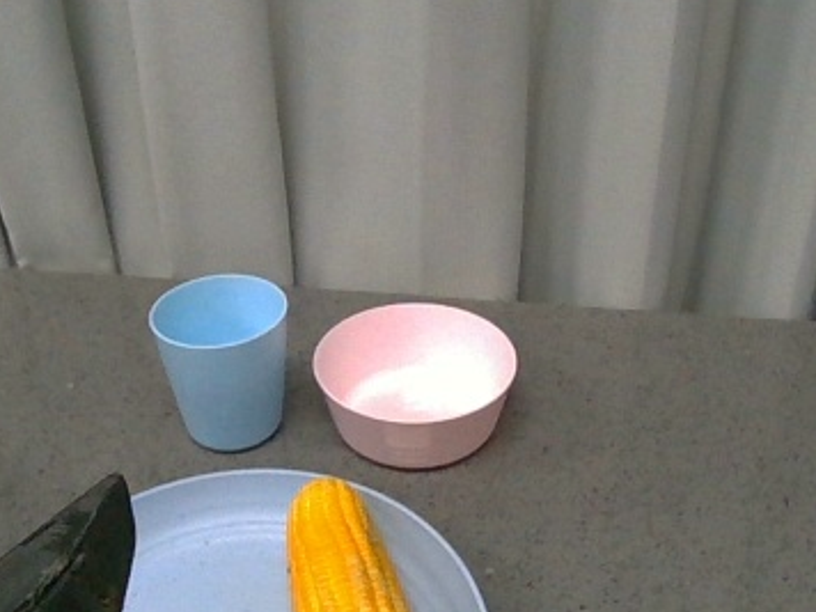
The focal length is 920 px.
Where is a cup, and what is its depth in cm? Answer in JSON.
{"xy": [218, 326], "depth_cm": 55.3}
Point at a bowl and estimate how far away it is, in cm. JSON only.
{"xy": [411, 374], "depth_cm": 59.0}
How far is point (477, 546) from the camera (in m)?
0.474
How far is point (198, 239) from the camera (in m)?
0.691
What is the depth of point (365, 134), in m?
0.633
